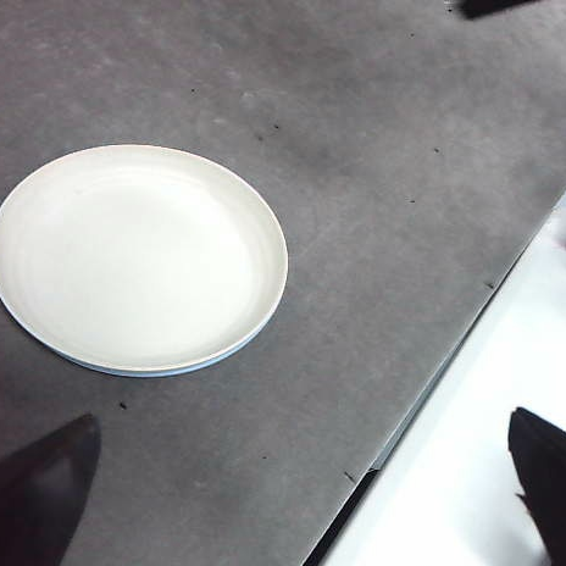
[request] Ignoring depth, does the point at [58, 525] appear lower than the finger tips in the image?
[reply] Yes.
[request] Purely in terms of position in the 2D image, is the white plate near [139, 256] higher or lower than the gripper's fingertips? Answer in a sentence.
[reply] In the 2D image, the white plate near [139, 256] appears higher than the gripper's fingertips.
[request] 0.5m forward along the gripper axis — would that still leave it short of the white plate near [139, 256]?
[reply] no
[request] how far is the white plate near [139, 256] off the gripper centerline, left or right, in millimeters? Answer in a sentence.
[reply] To line the gripper up with the white plate near [139, 256], it needs to move 128mm left.
